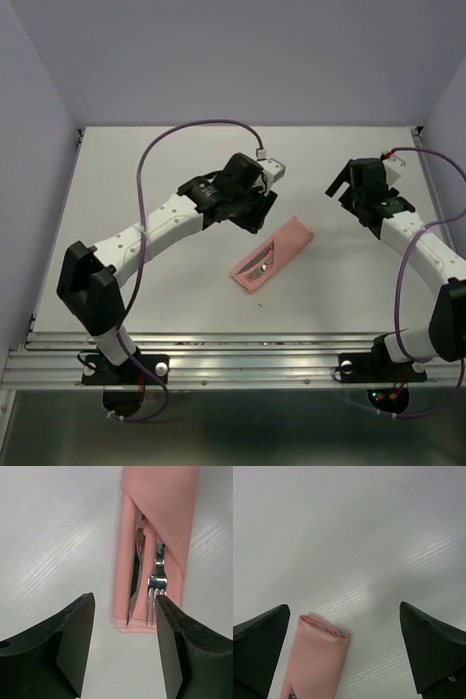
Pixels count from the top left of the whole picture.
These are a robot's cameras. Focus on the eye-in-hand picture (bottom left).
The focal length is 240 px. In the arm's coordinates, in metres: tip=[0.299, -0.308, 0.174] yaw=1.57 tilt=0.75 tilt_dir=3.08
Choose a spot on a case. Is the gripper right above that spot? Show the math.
Case: pixel (162, 494)
Spot straight below the gripper: (122, 568)
Error right in the image ~ 0.044 m
Error up in the image ~ 0.083 m
Image right, in the arm's axes = (cos(yaw), sin(yaw)) = (cos(1.57), sin(1.57)) = (0.001, 1.000)
Image up, in the arm's axes = (-sin(yaw), cos(yaw)) = (-1.000, 0.001)
Move = error right * image right + error up * image up = 0.044 * (0.001, 1.000) + 0.083 * (-1.000, 0.001) = (-0.083, 0.044) m
Goal = tip + move = (0.299, -0.308) + (-0.083, 0.044) = (0.216, -0.264) m
Length of the move = sqrt((-0.083)**2 + 0.044**2) = 0.094 m
Lined up (within 0.02 m)? 0.094 >= 0.02, so no
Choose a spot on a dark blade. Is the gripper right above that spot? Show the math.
Dark blade: pixel (135, 577)
Spot straight below the gripper: (122, 568)
Error right in the image ~ 0.016 m
Error up in the image ~ -0.013 m
Image right, in the arm's axes = (cos(yaw), sin(yaw)) = (cos(1.57), sin(1.57)) = (0.001, 1.000)
Image up, in the arm's axes = (-sin(yaw), cos(yaw)) = (-1.000, 0.001)
Move = error right * image right + error up * image up = 0.016 * (0.001, 1.000) + (-0.013) * (-1.000, 0.001) = (0.013, 0.016) m
Goal = tip + move = (0.299, -0.308) + (0.013, 0.016) = (0.312, -0.292) m
Length of the move = sqrt(0.013**2 + 0.016**2) = 0.021 m
Lined up (within 0.02 m)? 0.021 >= 0.02, so no
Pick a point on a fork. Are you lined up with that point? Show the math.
Fork: pixel (155, 585)
Spot straight below the gripper: (122, 568)
Error right in the image ~ 0.041 m
Error up in the image ~ -0.023 m
Image right, in the arm's axes = (cos(yaw), sin(yaw)) = (cos(1.57), sin(1.57)) = (0.001, 1.000)
Image up, in the arm's axes = (-sin(yaw), cos(yaw)) = (-1.000, 0.001)
Move = error right * image right + error up * image up = 0.041 * (0.001, 1.000) + (-0.023) * (-1.000, 0.001) = (0.023, 0.041) m
Goal = tip + move = (0.299, -0.308) + (0.023, 0.041) = (0.322, -0.267) m
Length of the move = sqrt(0.023**2 + 0.041**2) = 0.047 m
Lined up (within 0.02 m)? 0.047 >= 0.02, so no
